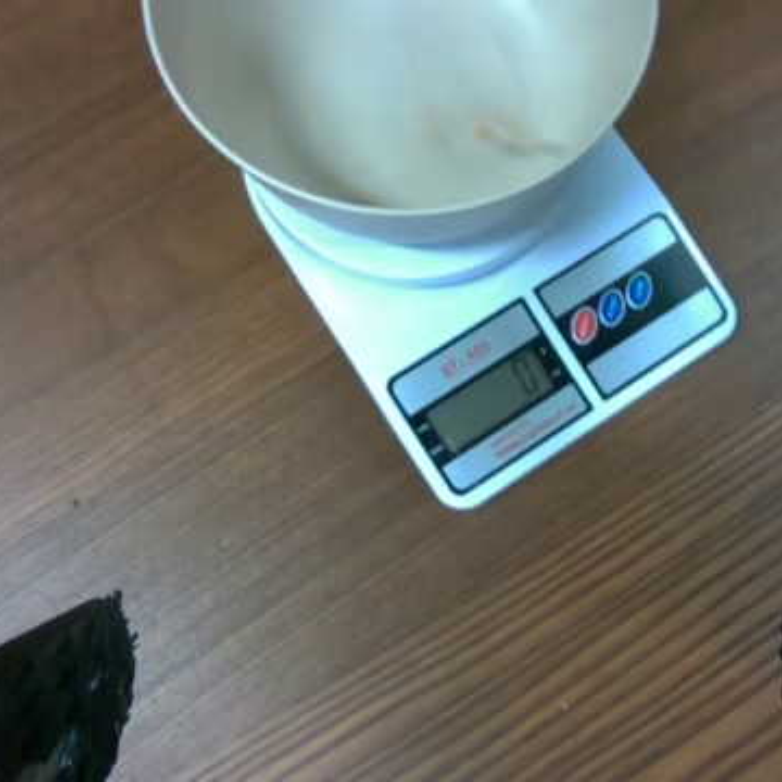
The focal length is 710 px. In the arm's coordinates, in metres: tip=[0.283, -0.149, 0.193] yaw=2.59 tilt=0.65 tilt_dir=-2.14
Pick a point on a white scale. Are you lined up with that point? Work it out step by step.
White scale: at (505, 348)
Spot straight below the gripper: (462, 567)
Offset right in the image ≈ 0.016 m
Offset up in the image ≈ 0.089 m
Image right, in the arm's axes = (cos(yaw), sin(yaw)) = (cos(2.59), sin(2.59)) = (-0.852, 0.524)
Image up, in the arm's axes = (-sin(yaw), cos(yaw)) = (-0.524, -0.852)
Move = offset right · image right + offset up · image up = 0.016 · (-0.852, 0.524) + 0.089 · (-0.524, -0.852) = (-0.060, -0.067) m
New position = tip + move = (0.283, -0.149) + (-0.060, -0.067) = (0.223, -0.216) m
Length of the move = √((-0.060)² + (-0.067)²) = 0.090 m
Lined up (within 0.02 m)? 0.090 ≥ 0.02, so no
